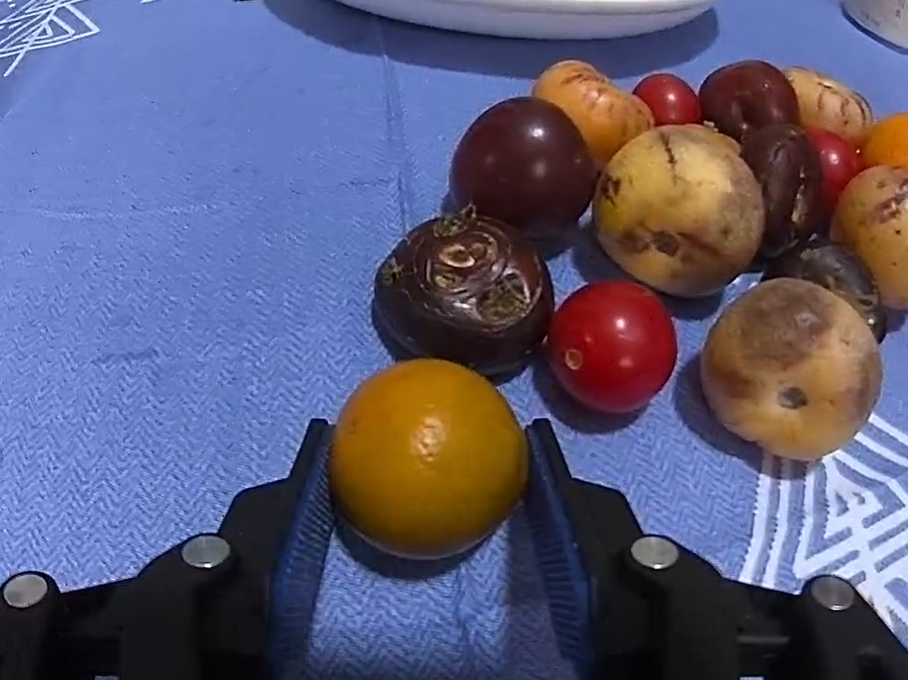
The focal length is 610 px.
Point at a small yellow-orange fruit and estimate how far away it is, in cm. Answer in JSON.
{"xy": [428, 457], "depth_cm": 9.7}
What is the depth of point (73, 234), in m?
0.171
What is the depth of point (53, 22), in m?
0.281
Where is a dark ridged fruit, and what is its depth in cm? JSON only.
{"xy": [463, 280], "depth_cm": 13.7}
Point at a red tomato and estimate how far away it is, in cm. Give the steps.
Position in the image: (610, 344)
Endpoints: (565, 392), (658, 299)
Span in pixels = sqrt((658 - 565)^2 + (392 - 299)^2) = 132 px
Physical span ≈ 2.9 cm
Distance from the camera = focal length * physical span / span in pixels = 610 * 2.9 / 132 = 13.4 cm
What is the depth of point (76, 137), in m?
0.205
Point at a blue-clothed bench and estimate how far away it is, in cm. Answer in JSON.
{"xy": [90, 280], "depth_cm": 16.0}
